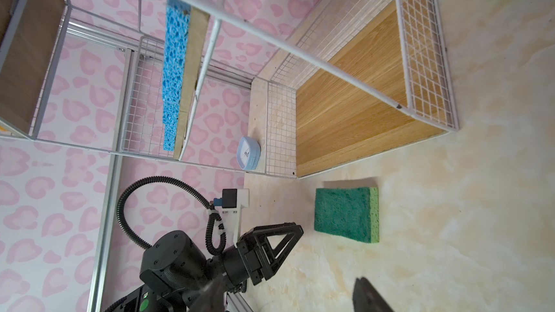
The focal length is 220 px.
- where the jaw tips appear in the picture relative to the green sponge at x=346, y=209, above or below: Below.
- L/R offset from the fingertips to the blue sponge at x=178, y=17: 69 mm to the left.
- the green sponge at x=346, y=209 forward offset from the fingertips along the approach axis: 201 mm.
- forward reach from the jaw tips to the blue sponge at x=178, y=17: 96 mm.
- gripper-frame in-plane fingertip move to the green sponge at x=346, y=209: 86 mm to the right and 110 mm down.
